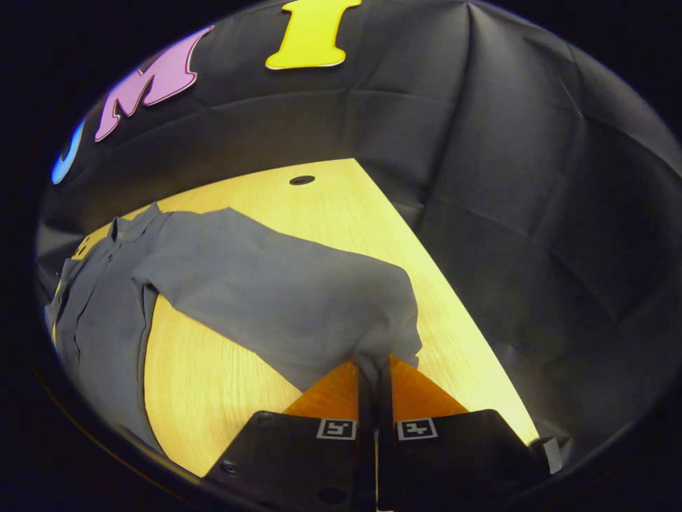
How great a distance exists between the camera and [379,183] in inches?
23.14

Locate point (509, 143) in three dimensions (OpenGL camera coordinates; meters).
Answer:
(0.319, 0.262, -0.306)

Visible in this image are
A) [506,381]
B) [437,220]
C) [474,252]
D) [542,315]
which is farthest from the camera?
[437,220]

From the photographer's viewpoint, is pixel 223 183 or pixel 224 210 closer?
pixel 224 210

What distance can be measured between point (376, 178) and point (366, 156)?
7.6 cm

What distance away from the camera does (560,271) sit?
289 millimetres

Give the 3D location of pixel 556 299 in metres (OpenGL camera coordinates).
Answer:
(0.437, -0.101, -0.302)

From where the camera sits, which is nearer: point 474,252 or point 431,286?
point 431,286

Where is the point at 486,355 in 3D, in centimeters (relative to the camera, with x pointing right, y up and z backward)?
(11.1, -8.8, -13.5)

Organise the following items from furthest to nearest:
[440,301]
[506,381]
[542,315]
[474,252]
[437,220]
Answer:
[437,220]
[474,252]
[542,315]
[440,301]
[506,381]

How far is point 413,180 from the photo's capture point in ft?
1.831

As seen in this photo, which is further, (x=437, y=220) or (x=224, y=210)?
(x=437, y=220)

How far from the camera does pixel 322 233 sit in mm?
279

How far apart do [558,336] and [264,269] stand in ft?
1.913

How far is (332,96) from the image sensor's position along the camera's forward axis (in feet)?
1.282

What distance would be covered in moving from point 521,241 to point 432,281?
32.8cm

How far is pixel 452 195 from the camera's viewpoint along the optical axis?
0.483 metres

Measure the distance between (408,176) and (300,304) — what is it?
1.666 ft

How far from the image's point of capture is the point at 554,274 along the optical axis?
0.303 metres

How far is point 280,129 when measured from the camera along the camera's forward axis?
43.8 centimetres

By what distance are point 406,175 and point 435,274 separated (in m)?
0.439

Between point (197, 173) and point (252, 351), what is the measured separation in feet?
1.783

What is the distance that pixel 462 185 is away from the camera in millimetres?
447
